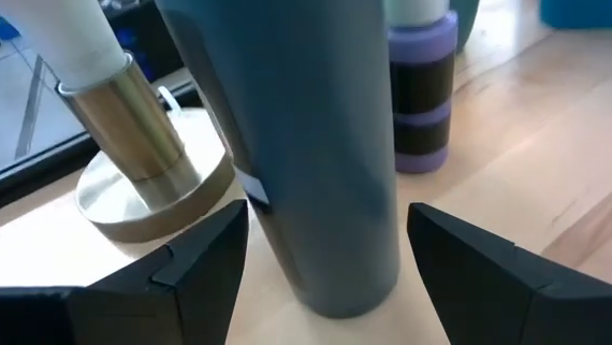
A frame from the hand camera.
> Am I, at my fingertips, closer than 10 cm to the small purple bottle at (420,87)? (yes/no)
Yes
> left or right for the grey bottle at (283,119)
Easy: left.
